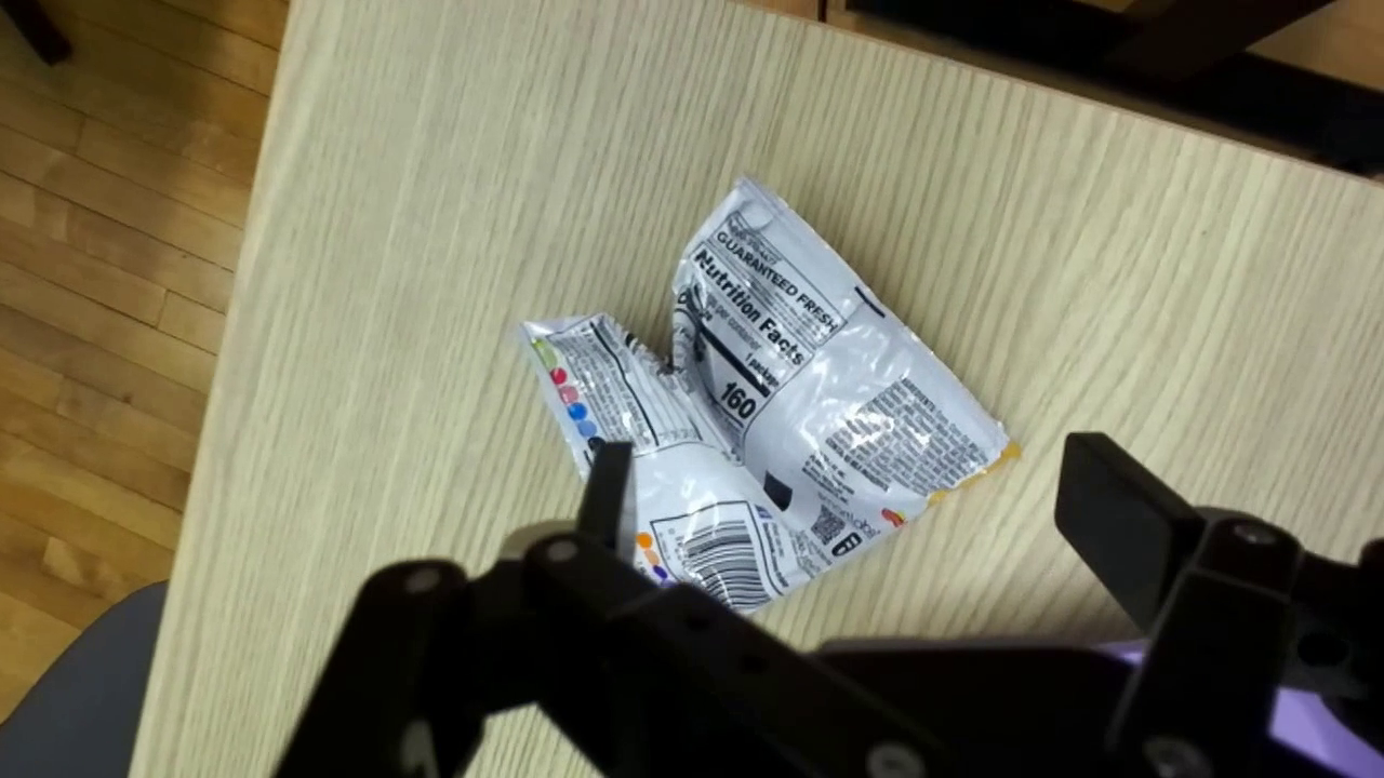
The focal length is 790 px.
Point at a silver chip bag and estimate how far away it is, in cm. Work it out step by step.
Location: (809, 428)
Opposite edges: (673, 279), (857, 553)
Span in pixels = √((857 - 673)² + (553 - 279)²) = 330 px
Real span ≈ 10.1 cm
Depth = focal length × real span / span in pixels = 790 × 10.1 / 330 = 24.2 cm
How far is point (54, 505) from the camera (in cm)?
114.2
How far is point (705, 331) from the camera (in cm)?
22.4
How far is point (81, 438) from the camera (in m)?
1.123
